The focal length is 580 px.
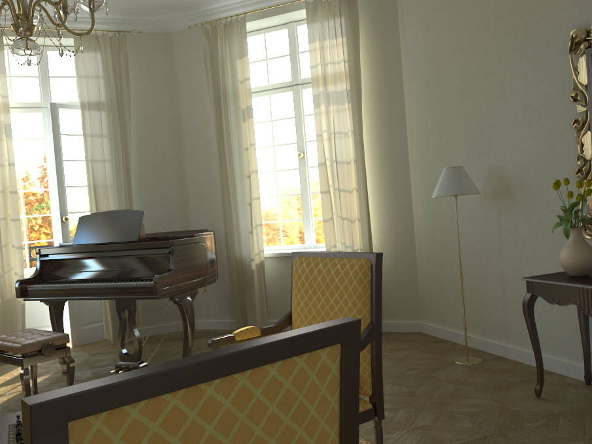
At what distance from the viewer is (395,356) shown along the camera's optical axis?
495cm

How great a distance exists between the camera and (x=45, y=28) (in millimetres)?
6101

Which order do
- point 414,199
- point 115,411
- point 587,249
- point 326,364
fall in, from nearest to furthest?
point 115,411, point 326,364, point 587,249, point 414,199

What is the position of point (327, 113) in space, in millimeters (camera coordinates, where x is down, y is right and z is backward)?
(-1097, 319, -5855)

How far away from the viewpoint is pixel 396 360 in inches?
189

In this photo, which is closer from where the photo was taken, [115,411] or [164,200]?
[115,411]

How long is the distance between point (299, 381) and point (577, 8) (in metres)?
3.63

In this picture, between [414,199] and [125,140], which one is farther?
[125,140]

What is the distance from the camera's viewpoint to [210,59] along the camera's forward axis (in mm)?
6328

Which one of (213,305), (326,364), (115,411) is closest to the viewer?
(115,411)

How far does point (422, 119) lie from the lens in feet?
17.9

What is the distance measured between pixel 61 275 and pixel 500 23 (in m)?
4.15

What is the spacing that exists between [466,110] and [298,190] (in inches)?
89.2

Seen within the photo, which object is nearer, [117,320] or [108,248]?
[108,248]

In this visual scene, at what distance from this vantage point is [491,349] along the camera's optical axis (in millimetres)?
4803

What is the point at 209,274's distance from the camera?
4971mm

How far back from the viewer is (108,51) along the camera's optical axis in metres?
6.35

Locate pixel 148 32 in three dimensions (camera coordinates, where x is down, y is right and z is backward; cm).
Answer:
(-219, -170, -667)

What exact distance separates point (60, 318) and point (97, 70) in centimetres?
272

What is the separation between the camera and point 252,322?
6.28 meters

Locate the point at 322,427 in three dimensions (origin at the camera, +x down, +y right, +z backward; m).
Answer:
(0.42, 0.05, -1.19)

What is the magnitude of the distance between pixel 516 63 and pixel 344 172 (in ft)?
6.55

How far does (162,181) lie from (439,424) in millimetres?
4422
